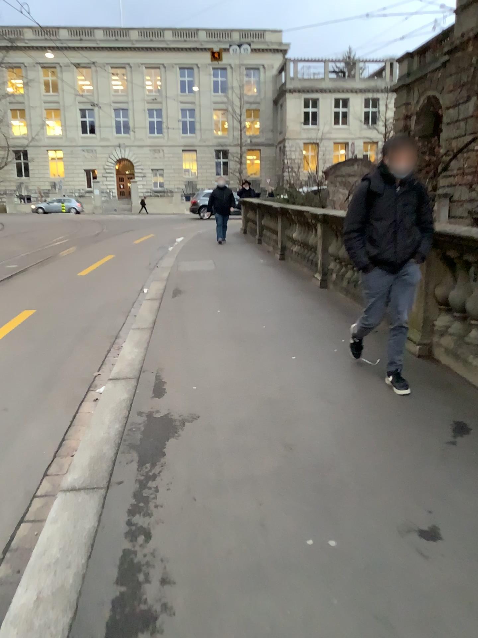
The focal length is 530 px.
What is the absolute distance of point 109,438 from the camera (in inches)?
125

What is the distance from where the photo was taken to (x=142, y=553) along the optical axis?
2.16m

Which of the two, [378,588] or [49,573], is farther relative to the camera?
[49,573]

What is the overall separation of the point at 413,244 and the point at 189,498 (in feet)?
7.29

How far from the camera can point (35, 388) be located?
4.22m

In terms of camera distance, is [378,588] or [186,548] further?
[186,548]

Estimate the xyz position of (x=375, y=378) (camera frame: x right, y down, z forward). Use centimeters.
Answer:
(103, 50, 392)

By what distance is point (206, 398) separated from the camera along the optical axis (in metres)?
3.71

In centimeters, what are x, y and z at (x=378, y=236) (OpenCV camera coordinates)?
(95, -51, 356)

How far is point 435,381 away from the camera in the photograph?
3834 mm

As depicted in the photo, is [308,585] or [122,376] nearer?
[308,585]

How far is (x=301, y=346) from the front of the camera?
473 centimetres

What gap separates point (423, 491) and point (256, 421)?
3.72ft

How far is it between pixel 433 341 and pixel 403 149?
1.63 meters

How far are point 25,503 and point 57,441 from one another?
2.21 feet

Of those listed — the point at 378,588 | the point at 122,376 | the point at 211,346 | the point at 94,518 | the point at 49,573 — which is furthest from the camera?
the point at 211,346

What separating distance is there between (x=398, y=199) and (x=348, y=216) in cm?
35

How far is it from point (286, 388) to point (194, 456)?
1102 mm

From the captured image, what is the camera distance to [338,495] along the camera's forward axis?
98.1 inches

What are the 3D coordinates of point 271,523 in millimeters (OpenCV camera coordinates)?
(147, 928, 2314)

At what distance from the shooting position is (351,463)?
109 inches

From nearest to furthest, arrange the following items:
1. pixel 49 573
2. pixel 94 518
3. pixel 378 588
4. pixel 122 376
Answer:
pixel 378 588
pixel 49 573
pixel 94 518
pixel 122 376

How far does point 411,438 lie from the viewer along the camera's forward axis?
2.99 m
